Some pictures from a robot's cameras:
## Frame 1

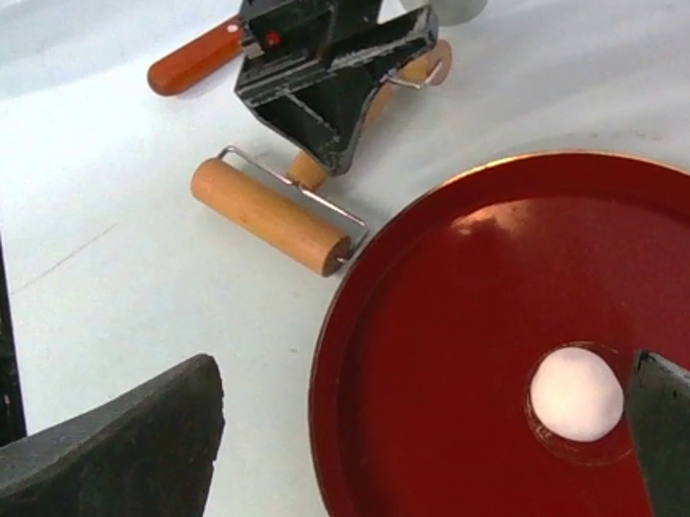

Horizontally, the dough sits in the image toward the right.
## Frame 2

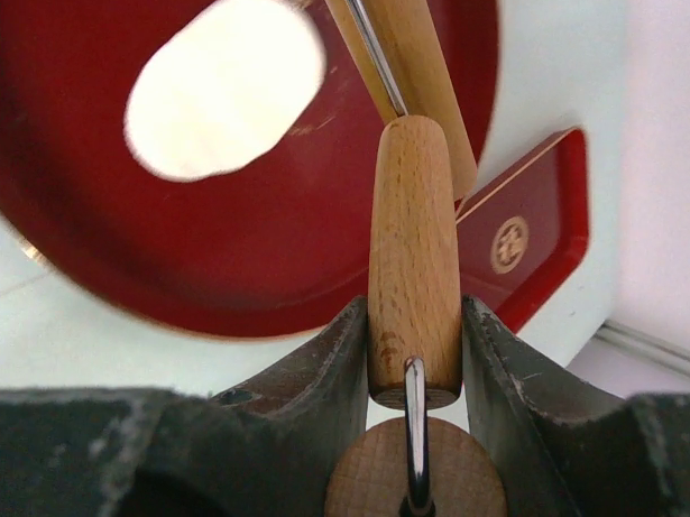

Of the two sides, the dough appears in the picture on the left.
